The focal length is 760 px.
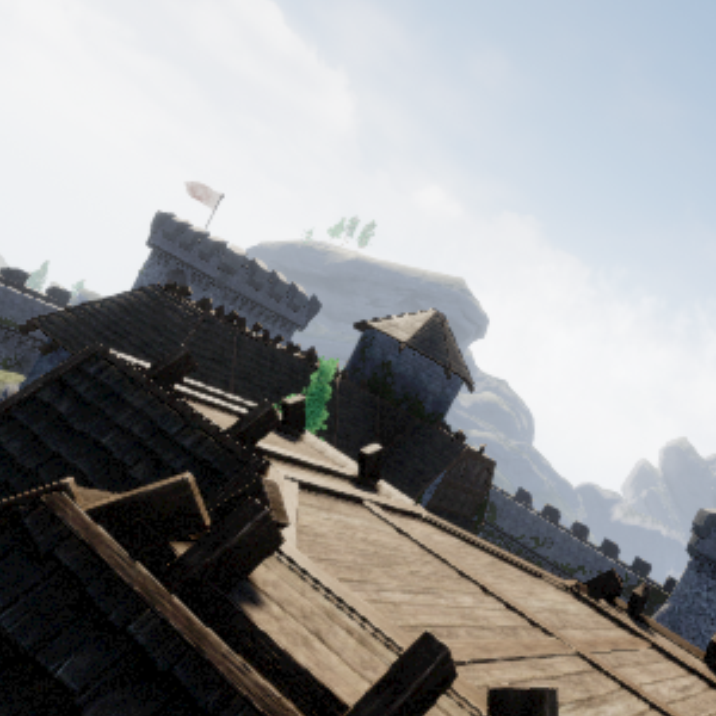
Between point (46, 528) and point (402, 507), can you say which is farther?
point (402, 507)

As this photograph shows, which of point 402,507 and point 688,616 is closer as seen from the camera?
point 402,507

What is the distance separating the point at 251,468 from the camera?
738 centimetres

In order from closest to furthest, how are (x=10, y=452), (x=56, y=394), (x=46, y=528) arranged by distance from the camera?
(x=46, y=528) < (x=10, y=452) < (x=56, y=394)

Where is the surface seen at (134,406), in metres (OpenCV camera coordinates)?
(-2.25, 0.55, 8.46)

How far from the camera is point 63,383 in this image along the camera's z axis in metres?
9.03

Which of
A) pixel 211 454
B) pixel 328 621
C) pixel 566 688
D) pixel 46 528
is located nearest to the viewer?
pixel 46 528

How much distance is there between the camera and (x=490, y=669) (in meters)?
4.88

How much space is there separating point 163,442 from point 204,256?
199 feet

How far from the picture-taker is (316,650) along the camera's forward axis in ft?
12.4

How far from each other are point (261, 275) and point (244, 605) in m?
64.4

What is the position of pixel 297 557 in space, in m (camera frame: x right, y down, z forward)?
(-0.38, 1.31, 5.00)

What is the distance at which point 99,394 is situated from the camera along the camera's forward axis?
28.6ft

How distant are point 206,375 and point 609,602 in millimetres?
18773

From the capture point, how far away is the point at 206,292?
220 ft

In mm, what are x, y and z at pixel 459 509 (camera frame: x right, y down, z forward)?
(4803, 7142, 35199)

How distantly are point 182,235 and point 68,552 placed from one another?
67.5m

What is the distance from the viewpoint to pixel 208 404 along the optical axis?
954cm

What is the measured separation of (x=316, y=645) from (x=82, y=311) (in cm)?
2673

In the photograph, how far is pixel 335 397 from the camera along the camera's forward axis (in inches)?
1282

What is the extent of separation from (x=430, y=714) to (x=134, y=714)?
4.54 ft

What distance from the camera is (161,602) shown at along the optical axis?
3.47 metres

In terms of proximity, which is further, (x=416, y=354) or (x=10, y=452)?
(x=416, y=354)
